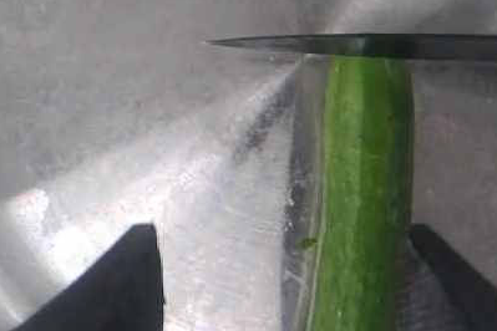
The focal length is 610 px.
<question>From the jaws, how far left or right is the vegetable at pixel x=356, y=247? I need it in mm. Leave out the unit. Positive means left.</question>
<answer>-20</answer>
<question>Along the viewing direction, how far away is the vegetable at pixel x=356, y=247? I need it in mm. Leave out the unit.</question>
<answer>159</answer>
